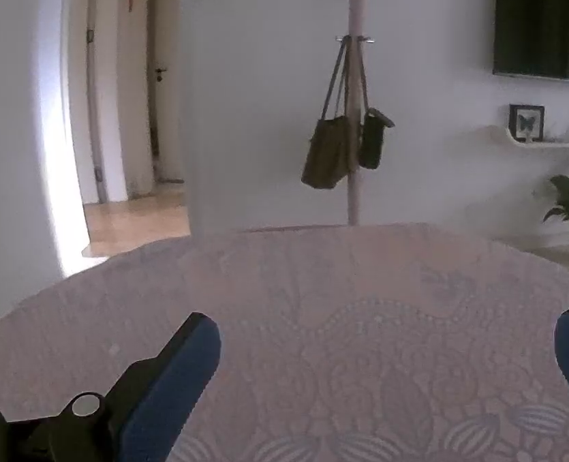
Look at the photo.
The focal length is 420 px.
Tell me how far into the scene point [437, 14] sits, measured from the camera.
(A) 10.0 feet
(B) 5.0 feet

(B)

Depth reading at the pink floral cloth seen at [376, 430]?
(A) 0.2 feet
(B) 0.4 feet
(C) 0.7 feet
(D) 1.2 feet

(C)

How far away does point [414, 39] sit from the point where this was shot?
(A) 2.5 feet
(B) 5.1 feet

(B)

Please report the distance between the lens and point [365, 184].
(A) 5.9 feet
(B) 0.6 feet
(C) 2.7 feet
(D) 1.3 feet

(A)

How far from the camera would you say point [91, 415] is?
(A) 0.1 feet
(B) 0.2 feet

(B)

